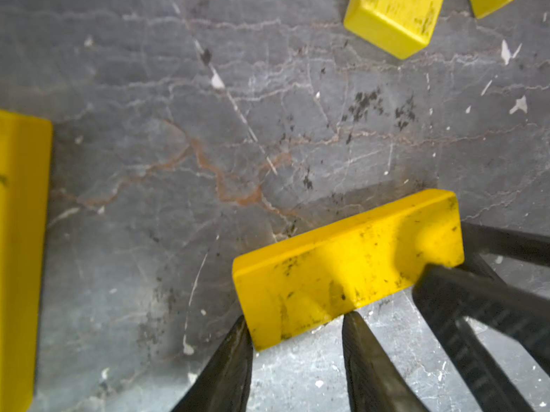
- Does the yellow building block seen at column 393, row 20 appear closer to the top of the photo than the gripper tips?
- yes
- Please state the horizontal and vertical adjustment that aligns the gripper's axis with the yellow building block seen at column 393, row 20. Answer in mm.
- 32 millimetres right, then 102 millimetres up
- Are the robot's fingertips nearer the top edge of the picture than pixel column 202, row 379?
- yes
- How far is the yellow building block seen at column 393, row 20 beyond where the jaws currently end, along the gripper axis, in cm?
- 3 centimetres
